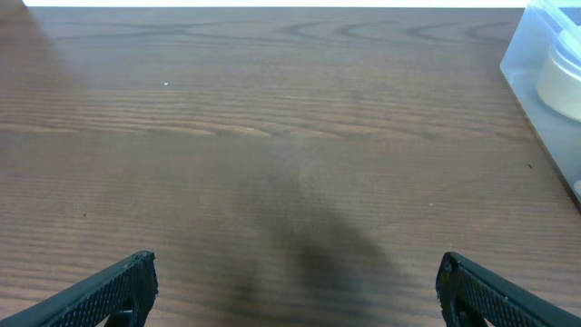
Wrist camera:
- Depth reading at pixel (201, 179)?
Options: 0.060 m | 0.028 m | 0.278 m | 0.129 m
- 0.278 m
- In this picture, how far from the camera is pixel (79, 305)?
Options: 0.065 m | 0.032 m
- 0.065 m
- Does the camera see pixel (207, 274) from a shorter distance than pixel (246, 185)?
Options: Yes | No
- Yes
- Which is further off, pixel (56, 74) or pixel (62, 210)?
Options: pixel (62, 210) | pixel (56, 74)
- pixel (56, 74)
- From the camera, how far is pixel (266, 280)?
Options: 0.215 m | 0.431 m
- 0.215 m
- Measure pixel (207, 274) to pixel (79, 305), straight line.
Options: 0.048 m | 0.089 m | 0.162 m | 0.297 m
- 0.162 m
